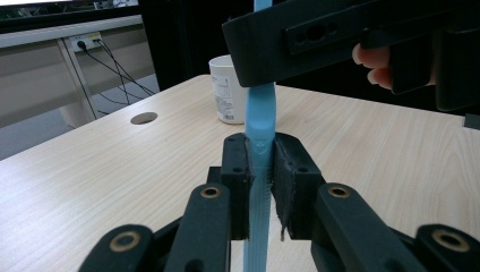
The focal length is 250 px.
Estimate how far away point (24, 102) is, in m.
1.246
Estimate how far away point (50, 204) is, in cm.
27.7
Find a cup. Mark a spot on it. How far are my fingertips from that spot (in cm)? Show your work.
Where the fingertips would meet: pixel (261, 152), depth ≈ 11.4 cm
Cup: pixel (230, 93), depth ≈ 37.2 cm
Ahead = object depth − fingertip depth = 37.2 − 11.4 = 25.8 cm
Right of the fingertips ≈ -2.5 cm
Down from the fingertips ≈ -7.2 cm
Distance = √(ahead² + right² + down²) = √(25.8² + (-2.5)² + (-7.2)²) = 26.9 cm
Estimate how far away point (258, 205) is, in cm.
9.8
